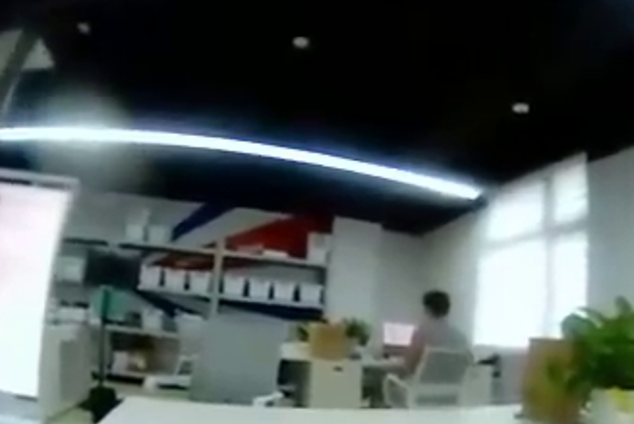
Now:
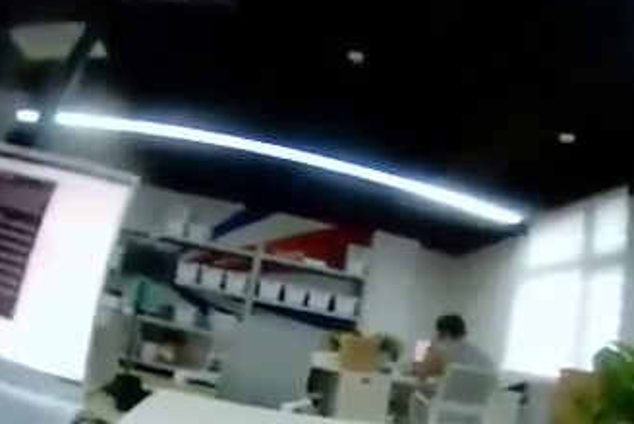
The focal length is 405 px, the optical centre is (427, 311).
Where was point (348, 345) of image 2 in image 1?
[317, 334]
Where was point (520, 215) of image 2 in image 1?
[479, 190]
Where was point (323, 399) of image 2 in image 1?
[296, 391]
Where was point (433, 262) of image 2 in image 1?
[395, 243]
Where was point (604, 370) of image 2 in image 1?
[573, 337]
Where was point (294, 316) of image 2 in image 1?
[260, 310]
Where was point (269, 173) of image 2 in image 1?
[224, 168]
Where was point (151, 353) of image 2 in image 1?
[123, 362]
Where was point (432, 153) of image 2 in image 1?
[385, 134]
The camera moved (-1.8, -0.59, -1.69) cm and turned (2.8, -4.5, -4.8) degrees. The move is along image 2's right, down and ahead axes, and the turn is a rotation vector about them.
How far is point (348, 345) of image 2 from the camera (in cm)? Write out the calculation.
Match in image 1: (317, 334)
Lens distortion: small
With the camera's turn undone = (317, 334) rotated by (-2.8, 4.5, 4.8) degrees = (348, 345)
Disparity in x = 348 - 348 = 0 px, too small to triangulate
Estimated depth ≈ 304.8 cm
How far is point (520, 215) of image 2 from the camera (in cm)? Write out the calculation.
Match in image 1: (479, 190)
Lens distortion: small
With the camera's turn undone = (479, 190) rotated by (-2.8, 4.5, 4.8) degrees = (520, 216)
Disparity in y = 216 - 215 = 1 px, too small to triangulate
Estimated depth ≈ 425.5 cm
